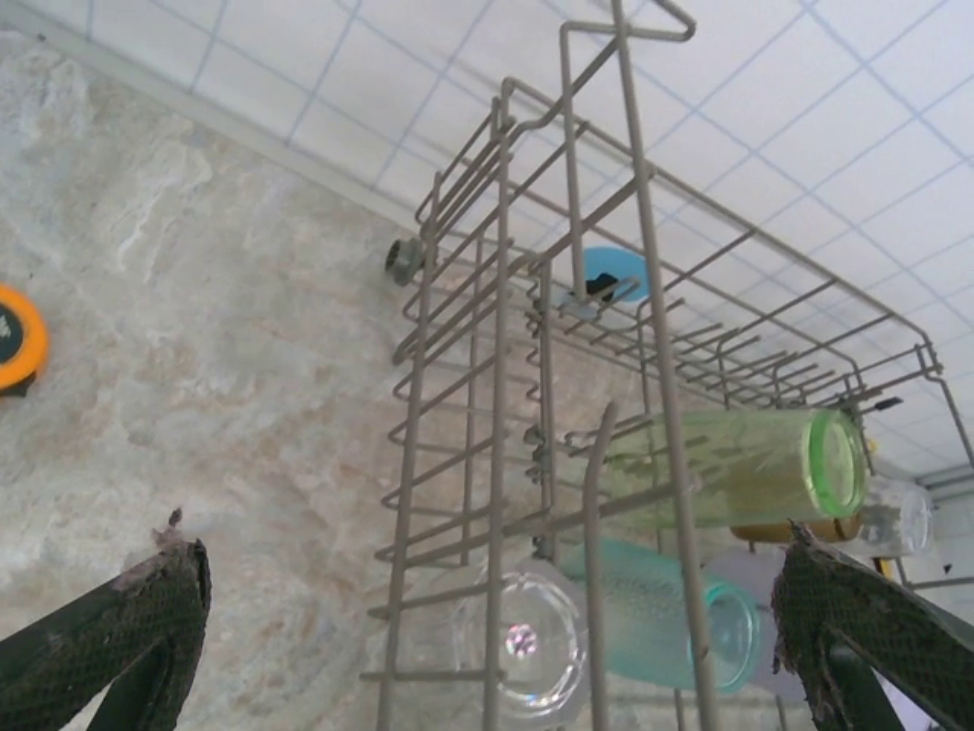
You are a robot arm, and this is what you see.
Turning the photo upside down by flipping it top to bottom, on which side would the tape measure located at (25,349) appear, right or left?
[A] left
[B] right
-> [A]
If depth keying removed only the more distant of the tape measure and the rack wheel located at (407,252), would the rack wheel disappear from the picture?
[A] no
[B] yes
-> [B]
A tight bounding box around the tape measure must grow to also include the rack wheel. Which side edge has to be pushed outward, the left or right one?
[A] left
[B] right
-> [B]
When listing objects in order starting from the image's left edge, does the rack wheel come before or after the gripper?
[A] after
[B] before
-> [B]
